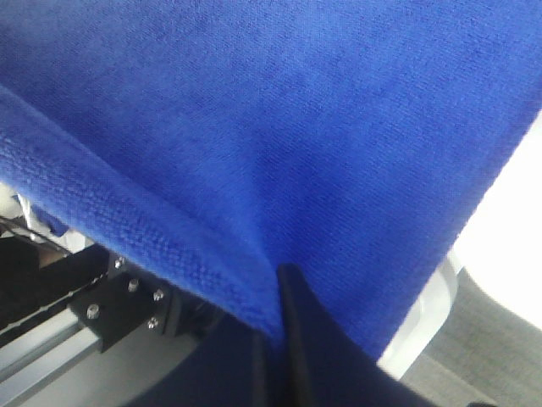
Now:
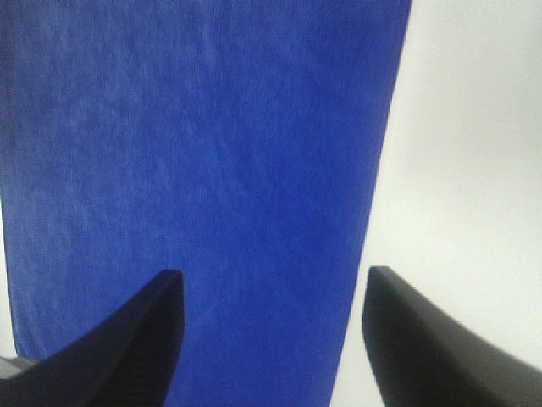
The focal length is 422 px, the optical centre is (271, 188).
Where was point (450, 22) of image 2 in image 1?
out of view
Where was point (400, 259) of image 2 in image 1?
out of view
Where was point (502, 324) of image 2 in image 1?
out of view
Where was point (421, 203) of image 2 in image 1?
out of view
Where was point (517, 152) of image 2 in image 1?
out of view
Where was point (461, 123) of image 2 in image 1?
out of view
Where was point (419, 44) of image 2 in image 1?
out of view
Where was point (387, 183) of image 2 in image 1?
out of view
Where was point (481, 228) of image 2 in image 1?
out of view
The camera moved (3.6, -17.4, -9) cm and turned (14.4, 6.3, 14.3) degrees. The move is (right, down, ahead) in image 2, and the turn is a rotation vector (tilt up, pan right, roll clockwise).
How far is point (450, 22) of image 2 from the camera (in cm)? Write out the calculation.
Match in image 1: out of view, so can't triangulate
Estimated depth ~ 22.7 cm
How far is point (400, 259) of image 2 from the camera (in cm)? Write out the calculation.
Match in image 1: out of view, so can't triangulate
Estimated depth ~ 27.2 cm
